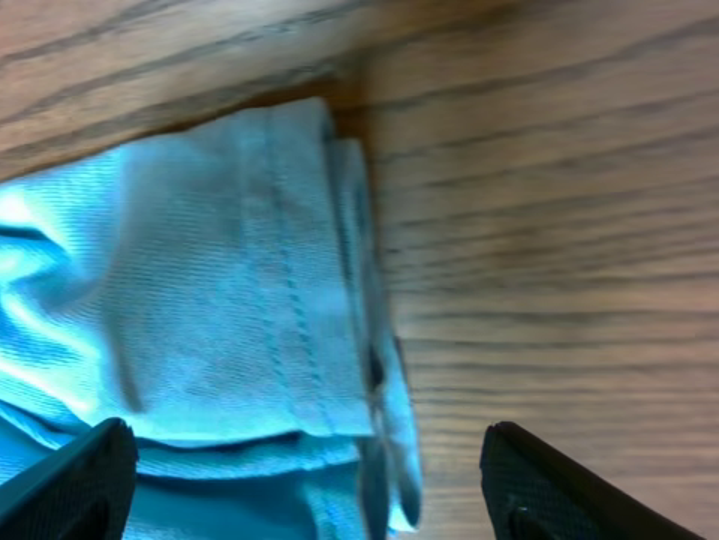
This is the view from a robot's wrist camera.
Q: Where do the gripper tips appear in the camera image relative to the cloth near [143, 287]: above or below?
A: below
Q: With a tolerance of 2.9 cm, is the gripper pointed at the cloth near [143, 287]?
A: no
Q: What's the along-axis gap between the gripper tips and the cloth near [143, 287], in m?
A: about 0.020 m
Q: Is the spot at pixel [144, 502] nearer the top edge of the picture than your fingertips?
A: no
